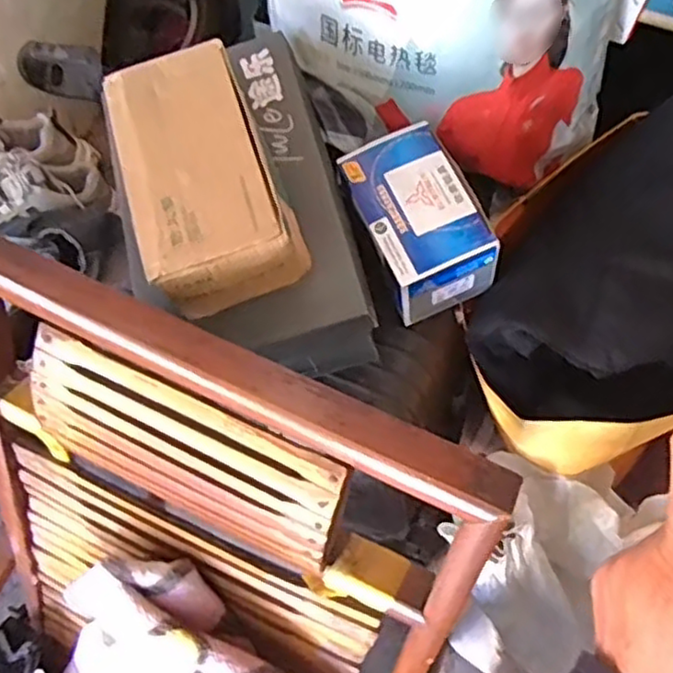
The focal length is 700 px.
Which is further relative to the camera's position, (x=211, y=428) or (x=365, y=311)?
(x=365, y=311)

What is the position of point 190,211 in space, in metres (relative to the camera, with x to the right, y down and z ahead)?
(-0.105, -0.089, 0.502)

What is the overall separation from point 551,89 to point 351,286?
26.3 centimetres

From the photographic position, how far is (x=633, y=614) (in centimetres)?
22.8

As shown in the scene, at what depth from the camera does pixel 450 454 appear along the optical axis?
1.441ft

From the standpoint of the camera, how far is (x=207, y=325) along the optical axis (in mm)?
538

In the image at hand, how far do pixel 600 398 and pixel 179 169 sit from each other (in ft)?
1.35

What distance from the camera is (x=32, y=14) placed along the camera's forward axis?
3.065ft

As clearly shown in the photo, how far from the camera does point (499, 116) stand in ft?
1.97

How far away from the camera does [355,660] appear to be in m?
0.62

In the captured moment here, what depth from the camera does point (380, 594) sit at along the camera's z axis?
0.51 meters

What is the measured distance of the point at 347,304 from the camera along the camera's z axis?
53.1cm

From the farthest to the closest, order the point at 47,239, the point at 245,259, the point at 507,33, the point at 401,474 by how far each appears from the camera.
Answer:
the point at 47,239 → the point at 507,33 → the point at 245,259 → the point at 401,474

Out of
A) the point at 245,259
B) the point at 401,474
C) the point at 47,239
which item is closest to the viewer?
the point at 401,474

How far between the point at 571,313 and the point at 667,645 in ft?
1.23

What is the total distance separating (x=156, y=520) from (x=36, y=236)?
1.115ft

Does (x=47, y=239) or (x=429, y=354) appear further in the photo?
(x=47, y=239)

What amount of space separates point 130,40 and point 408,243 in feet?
2.82

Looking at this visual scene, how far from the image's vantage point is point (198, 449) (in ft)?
1.51

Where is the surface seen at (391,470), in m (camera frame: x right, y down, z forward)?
(0.034, 0.082, 0.430)

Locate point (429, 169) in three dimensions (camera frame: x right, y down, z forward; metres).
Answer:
(0.078, -0.139, 0.580)

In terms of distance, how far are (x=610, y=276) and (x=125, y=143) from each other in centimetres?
40.0

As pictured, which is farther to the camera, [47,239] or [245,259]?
[47,239]
